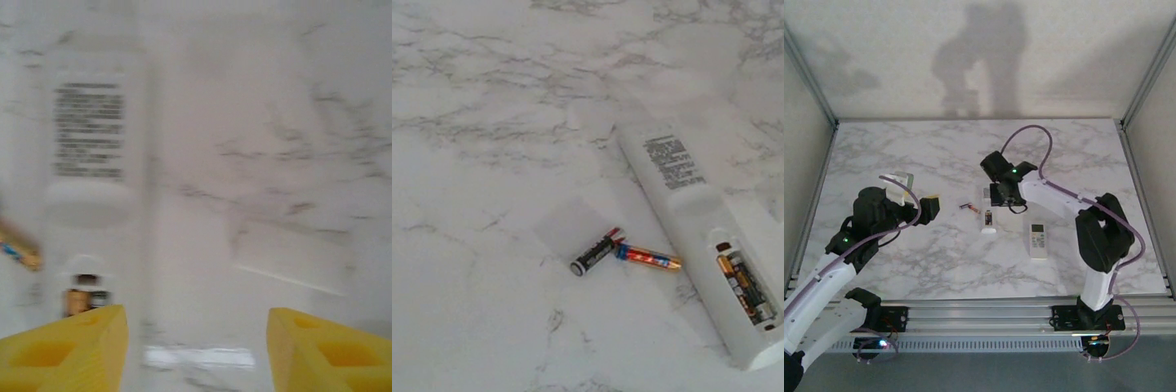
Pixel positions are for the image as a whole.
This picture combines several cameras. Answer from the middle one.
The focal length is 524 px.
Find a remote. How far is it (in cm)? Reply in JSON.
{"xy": [698, 221], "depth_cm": 34.6}
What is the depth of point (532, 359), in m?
0.287
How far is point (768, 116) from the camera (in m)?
0.456
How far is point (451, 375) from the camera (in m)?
0.271
